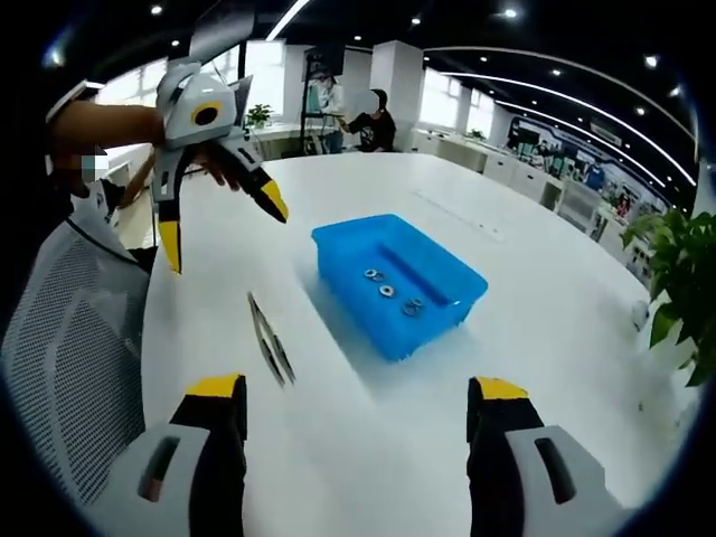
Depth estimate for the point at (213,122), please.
16.1 centimeters
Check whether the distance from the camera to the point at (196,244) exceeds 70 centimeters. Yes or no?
no
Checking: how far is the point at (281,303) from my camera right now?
24.4 centimeters
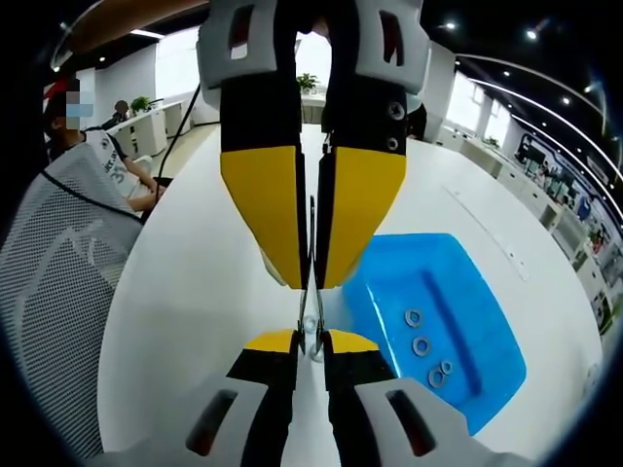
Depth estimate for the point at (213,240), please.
21.0 centimeters
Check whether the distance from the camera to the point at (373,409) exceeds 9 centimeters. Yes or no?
no
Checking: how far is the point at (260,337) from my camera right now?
9.0 centimeters
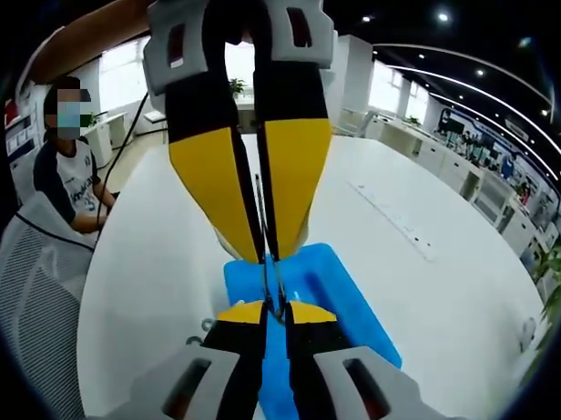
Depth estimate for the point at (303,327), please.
7.4 centimeters
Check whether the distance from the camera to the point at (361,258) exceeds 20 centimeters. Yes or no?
yes
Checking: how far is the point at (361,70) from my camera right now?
324.1 centimeters
